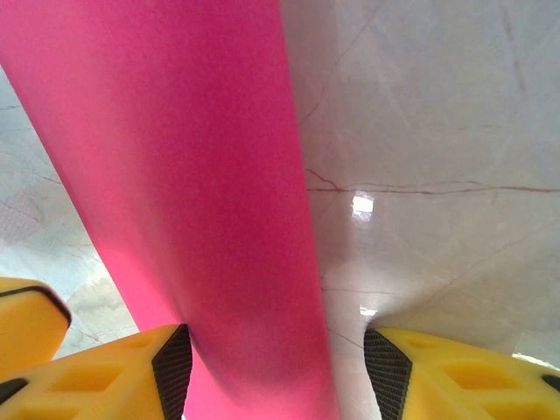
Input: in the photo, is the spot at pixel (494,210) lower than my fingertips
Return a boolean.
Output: False
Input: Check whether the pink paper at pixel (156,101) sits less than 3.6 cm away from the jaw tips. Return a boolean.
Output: False
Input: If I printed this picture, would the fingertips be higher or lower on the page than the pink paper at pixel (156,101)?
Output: Lower
